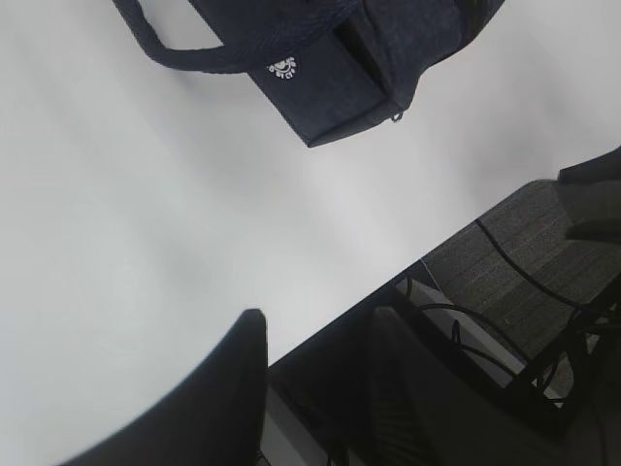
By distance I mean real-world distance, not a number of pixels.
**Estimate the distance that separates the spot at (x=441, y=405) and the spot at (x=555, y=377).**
approx 0.608 m

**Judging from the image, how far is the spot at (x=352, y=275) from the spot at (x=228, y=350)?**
roughly 0.340 m

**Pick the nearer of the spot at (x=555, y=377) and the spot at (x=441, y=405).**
The spot at (x=441, y=405) is the nearer one.

